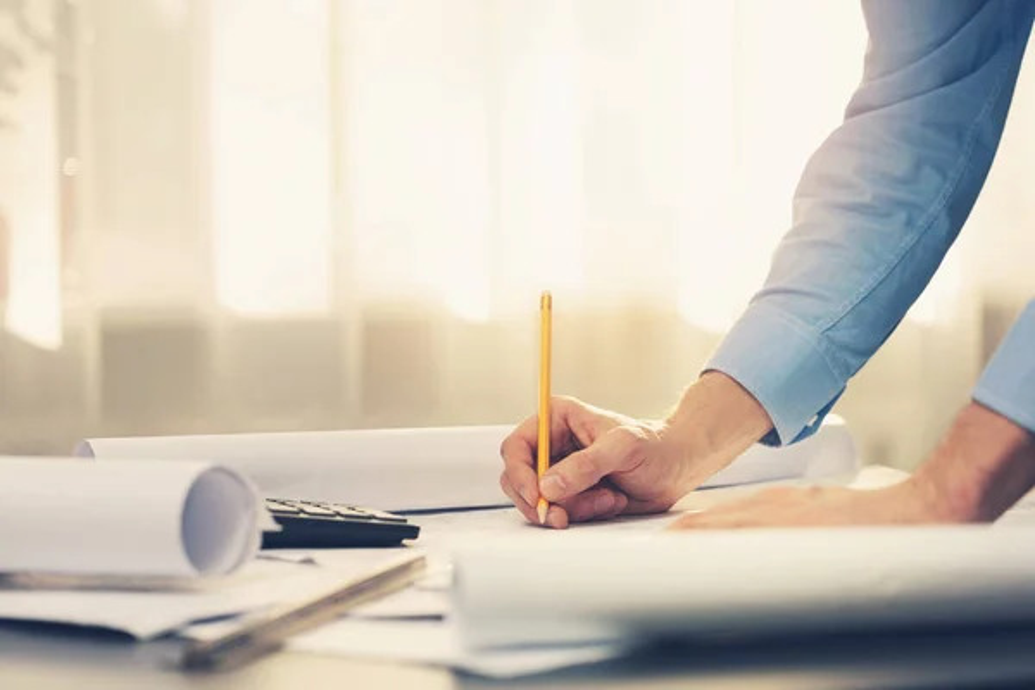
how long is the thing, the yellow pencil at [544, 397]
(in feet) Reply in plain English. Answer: It measures roughly 0.6 feet.
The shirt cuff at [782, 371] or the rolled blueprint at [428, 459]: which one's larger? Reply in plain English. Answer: I'd go with the rolled blueprint.
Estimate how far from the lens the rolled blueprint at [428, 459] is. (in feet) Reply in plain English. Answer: 5.4 feet, roughly.
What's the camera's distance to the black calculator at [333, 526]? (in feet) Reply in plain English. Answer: The black calculator at [333, 526] sits about 4.5 feet away.
